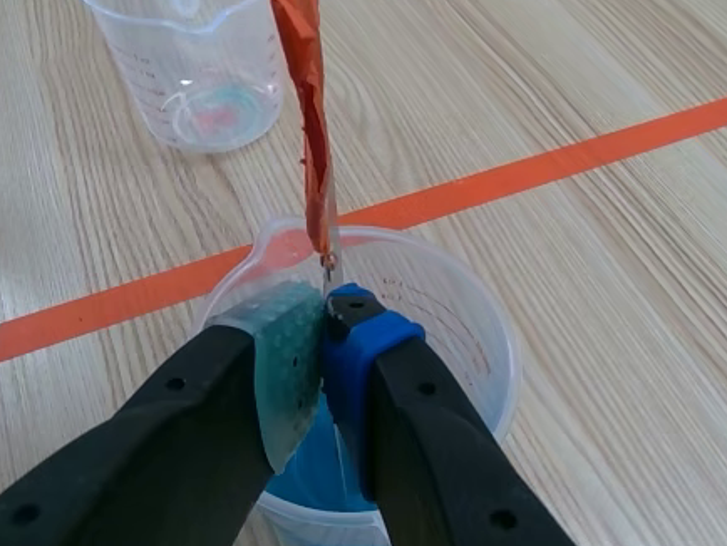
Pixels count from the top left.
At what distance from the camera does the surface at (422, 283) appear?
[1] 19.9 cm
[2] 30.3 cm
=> [2] 30.3 cm
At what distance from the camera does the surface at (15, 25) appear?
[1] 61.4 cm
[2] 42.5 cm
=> [2] 42.5 cm
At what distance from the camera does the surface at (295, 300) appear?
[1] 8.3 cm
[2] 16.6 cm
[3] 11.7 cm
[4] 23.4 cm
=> [3] 11.7 cm
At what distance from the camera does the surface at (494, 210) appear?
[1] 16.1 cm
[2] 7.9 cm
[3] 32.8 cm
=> [3] 32.8 cm
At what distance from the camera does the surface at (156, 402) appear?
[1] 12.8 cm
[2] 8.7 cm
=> [2] 8.7 cm
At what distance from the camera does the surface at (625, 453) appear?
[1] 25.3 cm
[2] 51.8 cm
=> [1] 25.3 cm
